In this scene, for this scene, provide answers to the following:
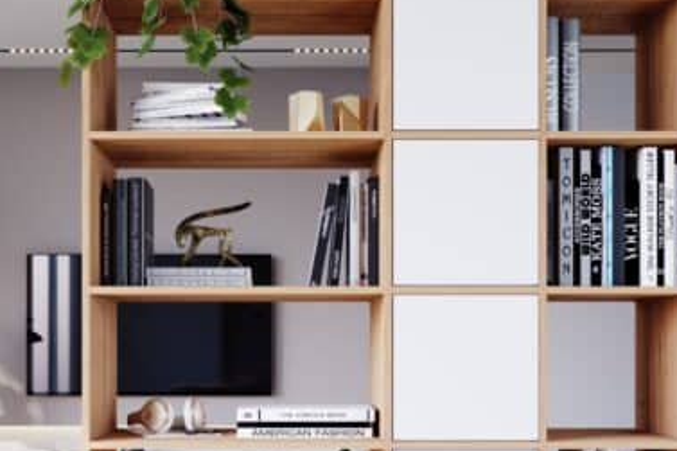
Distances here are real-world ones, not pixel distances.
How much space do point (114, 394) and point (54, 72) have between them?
5.05m

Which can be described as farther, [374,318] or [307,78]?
[307,78]

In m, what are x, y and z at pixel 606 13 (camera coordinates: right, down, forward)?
(0.63, -0.50, 3.08)

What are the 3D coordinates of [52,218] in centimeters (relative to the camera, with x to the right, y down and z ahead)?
(-171, -4, 775)

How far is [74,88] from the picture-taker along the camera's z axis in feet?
25.4

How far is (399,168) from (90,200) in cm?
67

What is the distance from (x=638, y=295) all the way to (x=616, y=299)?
0.08 metres

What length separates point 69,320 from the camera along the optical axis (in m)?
7.69

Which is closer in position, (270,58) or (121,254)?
(121,254)

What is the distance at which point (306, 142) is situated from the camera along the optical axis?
2.88m

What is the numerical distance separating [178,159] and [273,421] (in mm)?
745

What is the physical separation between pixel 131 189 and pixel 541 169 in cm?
89

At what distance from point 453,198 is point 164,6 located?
2.59 ft

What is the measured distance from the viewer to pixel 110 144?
287cm

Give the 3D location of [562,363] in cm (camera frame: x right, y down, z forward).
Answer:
(134, 83, 791)

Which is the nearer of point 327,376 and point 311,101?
point 311,101

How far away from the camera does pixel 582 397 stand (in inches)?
312

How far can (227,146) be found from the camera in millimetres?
2922

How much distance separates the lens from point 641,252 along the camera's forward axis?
2.84 meters

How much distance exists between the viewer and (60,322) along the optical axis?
7703mm

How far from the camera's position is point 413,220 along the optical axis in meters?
2.80
